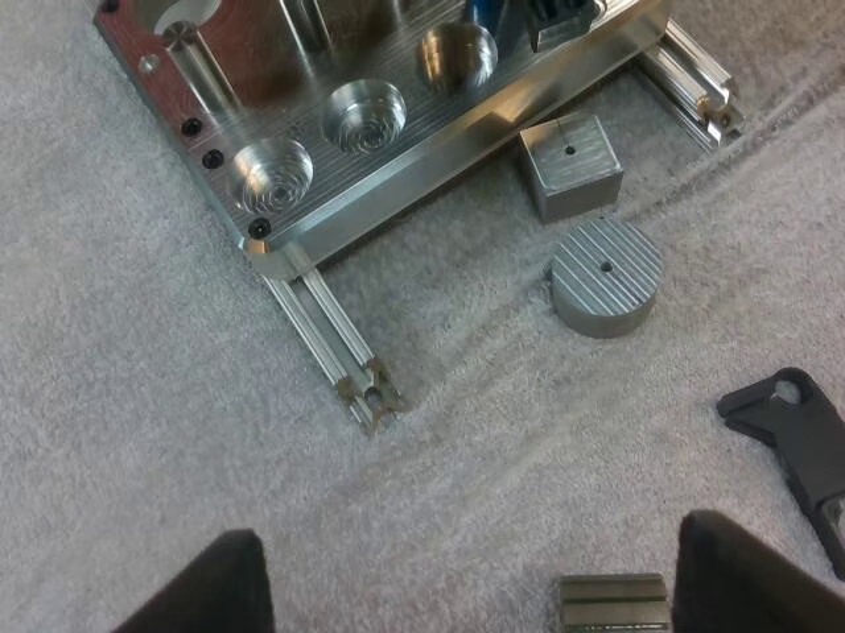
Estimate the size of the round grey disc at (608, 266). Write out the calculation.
True size: about 5.5 cm
Endpoints: (590, 335), (621, 221)
Size in the image = sqrt((621 - 590)^2 + (335 - 221)^2) = 118 px
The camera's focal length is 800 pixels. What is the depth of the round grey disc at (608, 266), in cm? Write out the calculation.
Distance from the camera = focal length * true size / size in the image = 800 * 5.5 / 118 = 37.3 cm
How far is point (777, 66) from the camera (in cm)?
42.7
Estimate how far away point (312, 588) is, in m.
0.361
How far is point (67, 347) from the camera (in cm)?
41.7
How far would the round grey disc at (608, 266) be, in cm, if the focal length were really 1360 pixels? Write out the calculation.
Distance from the camera = focal length * true size / size in the image = 1360 * 5.5 / 118 = 63.4 cm
